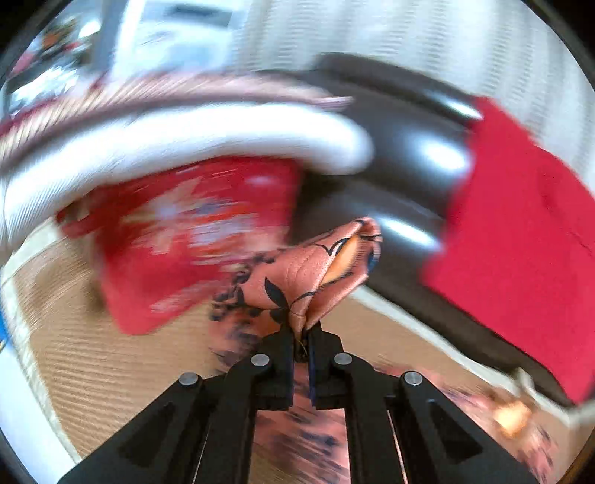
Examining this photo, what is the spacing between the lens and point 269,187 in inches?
10.81

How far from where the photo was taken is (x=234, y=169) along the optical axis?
0.705 feet

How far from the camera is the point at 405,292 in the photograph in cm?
38.0

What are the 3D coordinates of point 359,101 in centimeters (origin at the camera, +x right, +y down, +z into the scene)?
(14.6, -35.0, 43.0)

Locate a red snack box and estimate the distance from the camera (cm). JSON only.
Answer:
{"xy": [200, 231], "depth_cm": 22.1}

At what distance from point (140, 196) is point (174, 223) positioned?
0.157ft

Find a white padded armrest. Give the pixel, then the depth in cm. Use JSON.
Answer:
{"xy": [208, 137], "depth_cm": 14.7}

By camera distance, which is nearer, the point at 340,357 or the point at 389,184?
the point at 340,357

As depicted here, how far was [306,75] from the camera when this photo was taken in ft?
1.63

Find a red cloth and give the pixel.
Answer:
(521, 231)

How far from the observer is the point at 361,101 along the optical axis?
428mm

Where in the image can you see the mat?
[93, 372]

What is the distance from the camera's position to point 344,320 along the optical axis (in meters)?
0.31

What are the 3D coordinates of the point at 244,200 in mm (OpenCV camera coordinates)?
(-58, -60, 250)

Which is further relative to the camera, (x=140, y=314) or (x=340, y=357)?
(x=140, y=314)

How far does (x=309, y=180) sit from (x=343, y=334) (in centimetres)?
28.8

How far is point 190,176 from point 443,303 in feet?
1.44

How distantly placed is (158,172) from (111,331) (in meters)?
0.19

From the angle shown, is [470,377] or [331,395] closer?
[331,395]

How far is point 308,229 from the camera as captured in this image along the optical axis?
43.3cm

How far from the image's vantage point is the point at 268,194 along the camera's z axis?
278mm
